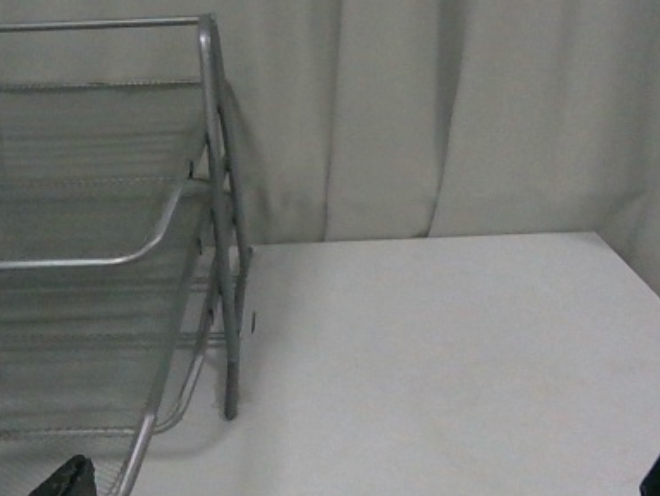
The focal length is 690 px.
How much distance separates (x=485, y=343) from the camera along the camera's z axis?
59.0 centimetres

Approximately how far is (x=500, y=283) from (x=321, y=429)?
0.276 metres

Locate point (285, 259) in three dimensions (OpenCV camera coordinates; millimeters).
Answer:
(-48, 12, 723)

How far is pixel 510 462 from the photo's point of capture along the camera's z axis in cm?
46.2

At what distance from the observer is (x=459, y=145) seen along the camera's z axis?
70.6 centimetres

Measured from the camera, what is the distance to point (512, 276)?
695mm

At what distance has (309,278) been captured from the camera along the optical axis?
2.259ft

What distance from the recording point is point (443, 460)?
46.3 centimetres

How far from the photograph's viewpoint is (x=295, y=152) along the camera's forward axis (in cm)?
70.4

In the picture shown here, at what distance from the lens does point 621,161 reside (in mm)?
743

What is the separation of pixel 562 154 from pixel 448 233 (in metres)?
0.140

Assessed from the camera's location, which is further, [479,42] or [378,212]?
[378,212]

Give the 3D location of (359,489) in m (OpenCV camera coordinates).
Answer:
(0.019, 0.157, 0.436)

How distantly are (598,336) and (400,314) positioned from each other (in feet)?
0.563

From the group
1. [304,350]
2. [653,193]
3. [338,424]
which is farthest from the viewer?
[653,193]

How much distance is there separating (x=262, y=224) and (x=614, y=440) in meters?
0.408

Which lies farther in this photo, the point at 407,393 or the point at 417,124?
the point at 417,124

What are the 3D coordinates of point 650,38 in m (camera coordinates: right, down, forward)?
(0.304, -0.198, 0.684)

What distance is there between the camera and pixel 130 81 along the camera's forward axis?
0.642 meters

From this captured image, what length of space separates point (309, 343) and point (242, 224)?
5.83 inches

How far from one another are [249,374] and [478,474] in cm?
19.4

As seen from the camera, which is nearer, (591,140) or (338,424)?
(338,424)

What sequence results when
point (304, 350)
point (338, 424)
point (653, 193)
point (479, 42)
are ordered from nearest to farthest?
point (338, 424) < point (304, 350) < point (479, 42) < point (653, 193)
